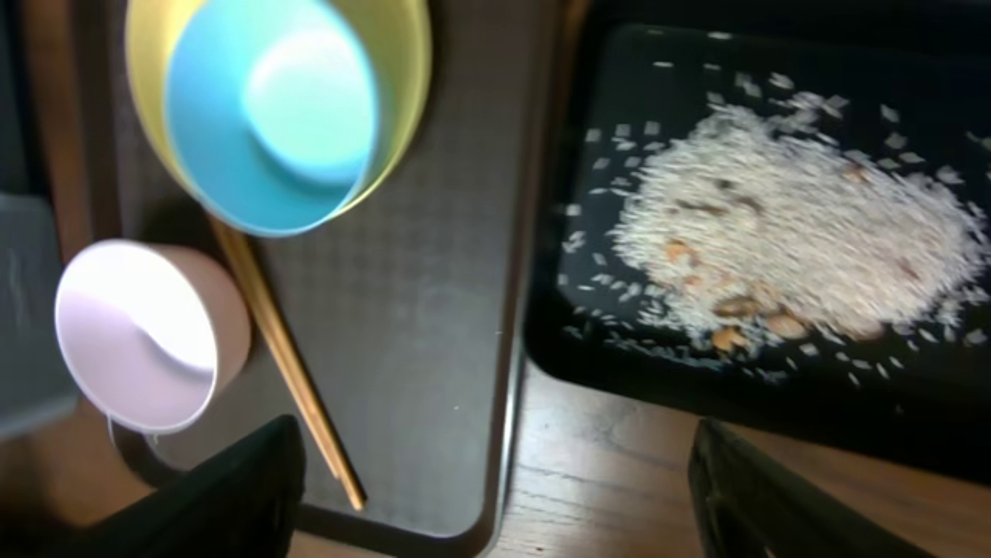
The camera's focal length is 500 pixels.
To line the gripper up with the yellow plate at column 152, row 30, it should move 19.7 centimetres left and 8.1 centimetres up.
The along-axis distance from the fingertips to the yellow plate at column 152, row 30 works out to 24.7 centimetres.
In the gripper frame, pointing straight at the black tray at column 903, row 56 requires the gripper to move up.
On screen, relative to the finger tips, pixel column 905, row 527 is lower.
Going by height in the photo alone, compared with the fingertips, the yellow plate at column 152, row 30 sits higher.
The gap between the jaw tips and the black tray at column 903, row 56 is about 25.9 centimetres.
